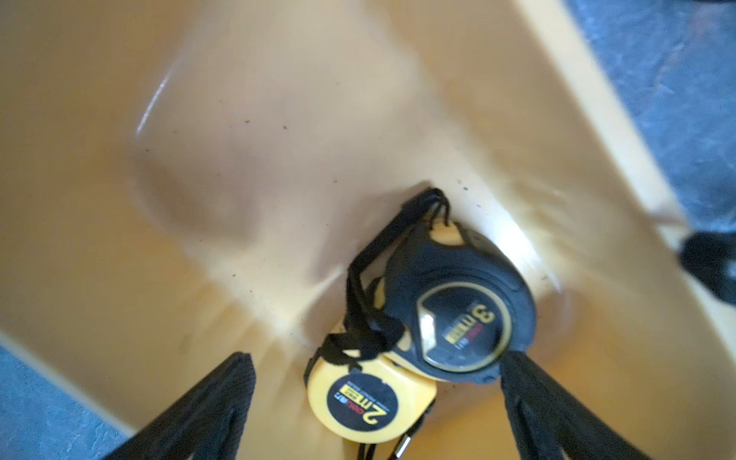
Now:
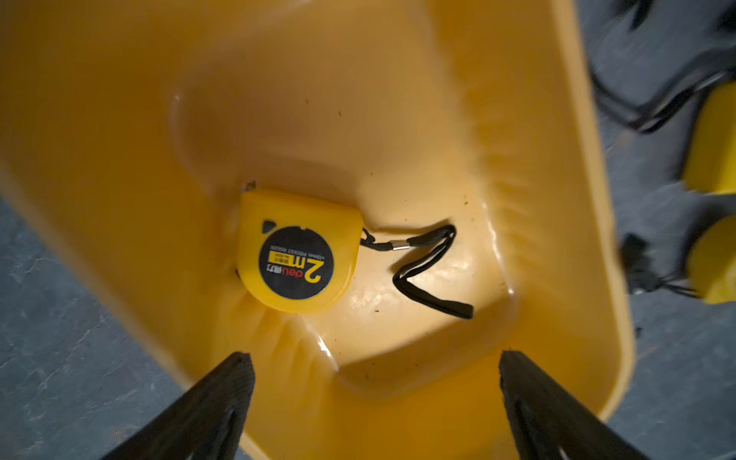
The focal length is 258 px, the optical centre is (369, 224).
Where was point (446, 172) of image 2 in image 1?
[429, 154]
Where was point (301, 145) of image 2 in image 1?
[254, 176]
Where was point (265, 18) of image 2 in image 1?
[175, 58]
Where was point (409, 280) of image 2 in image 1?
hidden
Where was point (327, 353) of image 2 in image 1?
hidden
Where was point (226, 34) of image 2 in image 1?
[147, 91]
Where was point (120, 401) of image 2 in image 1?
hidden
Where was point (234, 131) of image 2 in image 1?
[189, 184]
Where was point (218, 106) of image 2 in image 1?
[167, 164]
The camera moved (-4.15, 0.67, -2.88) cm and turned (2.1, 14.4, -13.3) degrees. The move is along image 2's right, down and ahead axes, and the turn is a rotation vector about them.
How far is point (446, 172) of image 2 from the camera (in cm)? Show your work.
Same point in image 1: (429, 154)
Lens distortion: small
Without the rotation = (429, 154) rotated by (-2.1, -14.4, 13.3) degrees = (376, 174)
Shift in x = 376 − 446 = -70 px
Pixels from centre = 376 − 369 = 7 px
Depth = (focal length × move right − pixels from centre × move ahead) ÷ shift = (258 × (-4.15) − 7 × (-2.88)) ÷ (-70) = (-1070.7 − (-20.16)) ÷ (-70) = -1050.54 ÷ (-70) = 15.0 cm
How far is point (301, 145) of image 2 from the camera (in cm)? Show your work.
Same point in image 1: (254, 176)
Lens distortion: small
Without the rotation = (254, 176) rotated by (-2.1, -14.4, 13.3) degrees = (183, 142)
Shift in x = 183 − 301 = -118 px
Pixels from centre = 183 − 369 = -186 px
Depth = (focal length × move right − pixels from centre × move ahead) ÷ shift = (258 × (-4.15) − (-186) × (-2.88)) ÷ (-118) = (-1070.7 − 535.68) ÷ (-118) = -1606.38 ÷ (-118) = 13.6 cm
